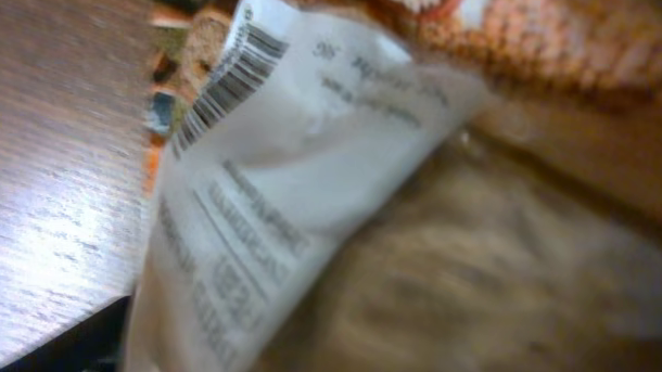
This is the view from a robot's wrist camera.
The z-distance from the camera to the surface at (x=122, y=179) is 8.6 centimeters.
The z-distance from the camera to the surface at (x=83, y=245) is 9.2 centimeters.
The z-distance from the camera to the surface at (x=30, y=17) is 7.5 centimeters.
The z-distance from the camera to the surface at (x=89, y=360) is 6.7 centimeters.
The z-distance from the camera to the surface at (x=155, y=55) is 7.7 centimeters.
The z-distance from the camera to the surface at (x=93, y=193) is 8.7 centimeters.
